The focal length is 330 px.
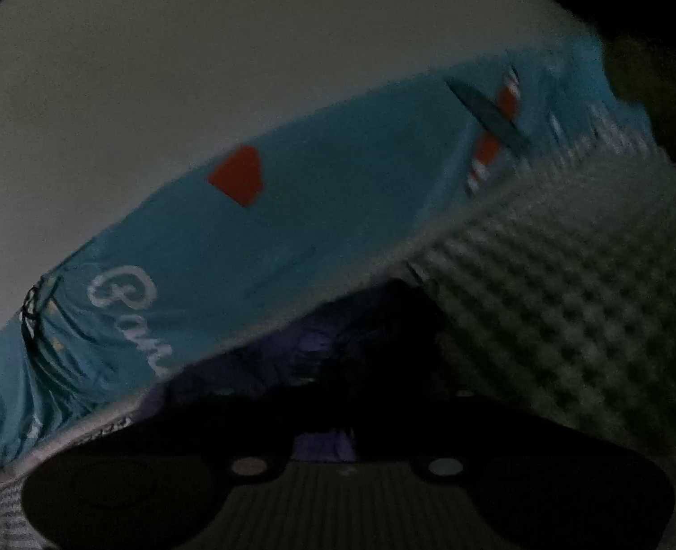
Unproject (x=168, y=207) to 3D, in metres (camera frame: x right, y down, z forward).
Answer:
(-0.171, -0.070, 0.307)

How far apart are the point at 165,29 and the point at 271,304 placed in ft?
1.191

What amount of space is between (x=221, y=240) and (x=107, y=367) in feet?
0.652

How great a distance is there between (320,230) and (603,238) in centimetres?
27.1

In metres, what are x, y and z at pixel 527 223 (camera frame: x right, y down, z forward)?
(0.184, -0.052, 0.290)

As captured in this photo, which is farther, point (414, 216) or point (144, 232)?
point (414, 216)

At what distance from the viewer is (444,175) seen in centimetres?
35.1

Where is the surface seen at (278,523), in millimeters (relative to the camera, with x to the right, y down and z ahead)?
(-10, 38, 42)

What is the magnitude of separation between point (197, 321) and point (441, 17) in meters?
0.522

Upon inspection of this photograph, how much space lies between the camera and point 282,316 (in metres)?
0.319

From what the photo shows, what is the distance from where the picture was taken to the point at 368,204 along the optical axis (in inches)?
13.32

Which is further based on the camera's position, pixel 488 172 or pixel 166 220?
pixel 488 172

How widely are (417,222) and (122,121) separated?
1.208 feet

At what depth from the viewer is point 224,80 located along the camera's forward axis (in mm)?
337

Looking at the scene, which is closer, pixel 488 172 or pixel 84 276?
pixel 84 276

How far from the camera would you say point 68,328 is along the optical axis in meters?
0.290

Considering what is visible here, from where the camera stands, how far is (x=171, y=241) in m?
0.306

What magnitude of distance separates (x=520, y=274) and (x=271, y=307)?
9.11 inches

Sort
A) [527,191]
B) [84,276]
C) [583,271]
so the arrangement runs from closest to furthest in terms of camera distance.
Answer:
[583,271]
[84,276]
[527,191]

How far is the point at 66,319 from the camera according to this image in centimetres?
28.8

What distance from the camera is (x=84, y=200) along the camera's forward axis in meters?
0.328

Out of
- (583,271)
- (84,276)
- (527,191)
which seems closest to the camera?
(583,271)

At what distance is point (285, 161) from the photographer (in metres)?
0.320
